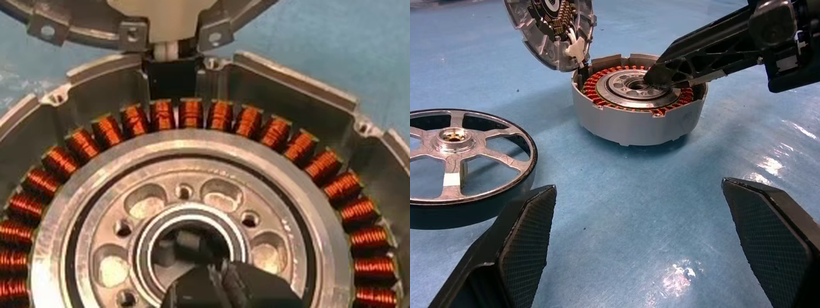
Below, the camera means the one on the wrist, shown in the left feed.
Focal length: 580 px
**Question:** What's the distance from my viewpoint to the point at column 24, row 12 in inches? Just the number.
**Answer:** 4.6

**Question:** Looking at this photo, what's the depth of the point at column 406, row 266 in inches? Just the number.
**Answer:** 4.7

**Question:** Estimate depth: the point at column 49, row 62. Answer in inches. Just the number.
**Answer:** 6.8

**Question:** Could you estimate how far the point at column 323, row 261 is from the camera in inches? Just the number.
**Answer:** 4.6

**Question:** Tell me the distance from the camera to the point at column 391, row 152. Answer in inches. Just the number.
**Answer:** 4.9

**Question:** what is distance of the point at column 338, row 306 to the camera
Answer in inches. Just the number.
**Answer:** 4.5

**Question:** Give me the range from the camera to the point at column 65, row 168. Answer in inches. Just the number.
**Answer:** 4.9

